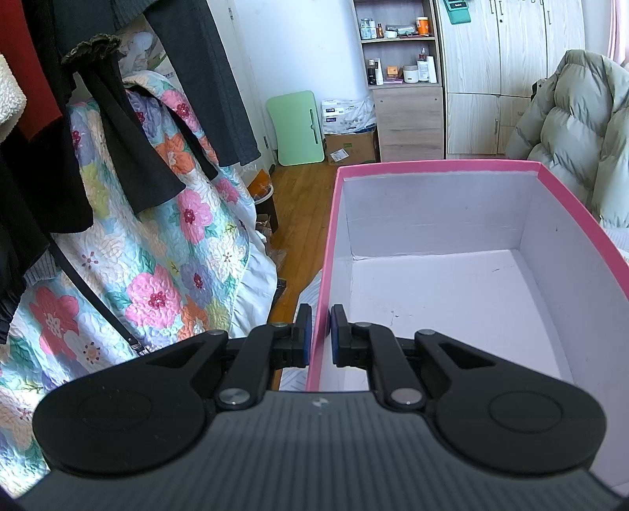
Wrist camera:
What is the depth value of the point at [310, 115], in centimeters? I'd estimate 211.4 centimeters.
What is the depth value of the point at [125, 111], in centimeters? I'd estimate 58.9 centimeters.
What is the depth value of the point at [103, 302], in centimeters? I'd estimate 50.1 centimeters.
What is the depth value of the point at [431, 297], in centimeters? I'd estimate 26.1 centimeters.
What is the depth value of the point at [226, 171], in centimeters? I'd estimate 97.6 centimeters.
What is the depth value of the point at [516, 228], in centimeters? I'd estimate 26.5 centimeters.
